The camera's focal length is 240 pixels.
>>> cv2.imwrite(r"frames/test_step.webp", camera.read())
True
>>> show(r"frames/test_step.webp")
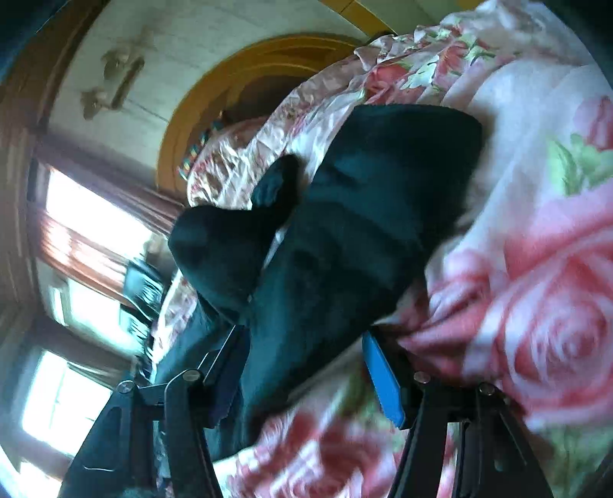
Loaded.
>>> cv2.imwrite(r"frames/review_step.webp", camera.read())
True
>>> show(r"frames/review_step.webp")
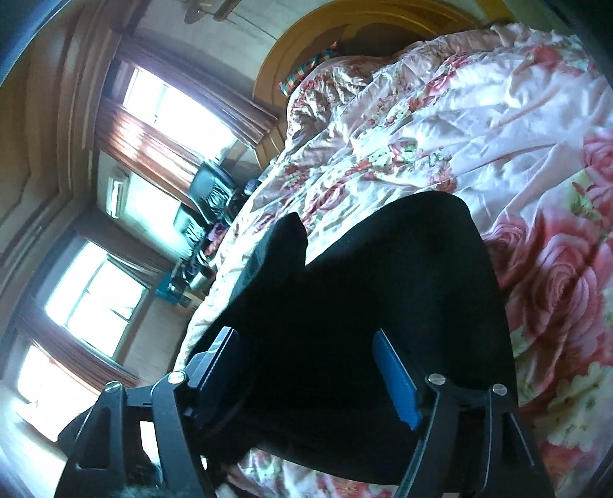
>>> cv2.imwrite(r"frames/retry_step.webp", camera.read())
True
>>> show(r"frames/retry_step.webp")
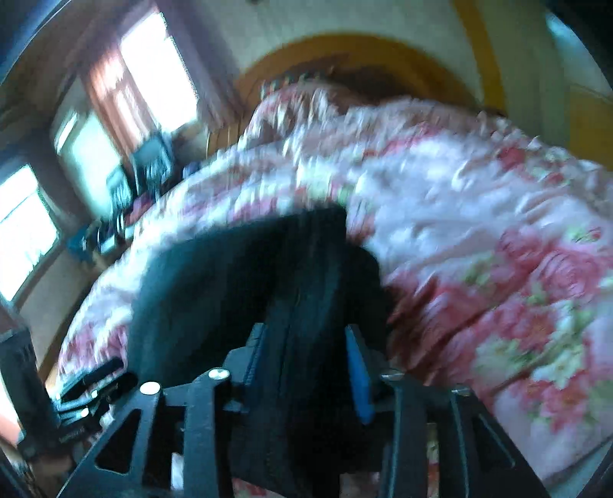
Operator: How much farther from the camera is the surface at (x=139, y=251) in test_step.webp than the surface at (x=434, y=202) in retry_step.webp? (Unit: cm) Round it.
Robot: 159 centimetres
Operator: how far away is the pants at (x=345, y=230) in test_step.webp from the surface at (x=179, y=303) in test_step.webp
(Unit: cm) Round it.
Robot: 71 centimetres
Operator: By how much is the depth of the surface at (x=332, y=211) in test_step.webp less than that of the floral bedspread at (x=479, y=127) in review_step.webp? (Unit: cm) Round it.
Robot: 3 centimetres
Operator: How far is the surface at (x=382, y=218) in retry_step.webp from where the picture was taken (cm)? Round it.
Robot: 31 centimetres
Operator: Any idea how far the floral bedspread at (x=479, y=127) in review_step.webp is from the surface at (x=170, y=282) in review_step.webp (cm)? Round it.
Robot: 347 centimetres
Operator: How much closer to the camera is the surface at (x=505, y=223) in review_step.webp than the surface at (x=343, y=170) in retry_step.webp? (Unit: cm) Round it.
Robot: 30 centimetres
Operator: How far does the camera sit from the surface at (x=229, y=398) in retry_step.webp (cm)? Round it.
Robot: 7 centimetres
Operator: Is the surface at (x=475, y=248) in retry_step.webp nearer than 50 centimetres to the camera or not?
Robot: yes
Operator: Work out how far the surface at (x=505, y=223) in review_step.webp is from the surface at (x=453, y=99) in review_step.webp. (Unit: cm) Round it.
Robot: 28 centimetres
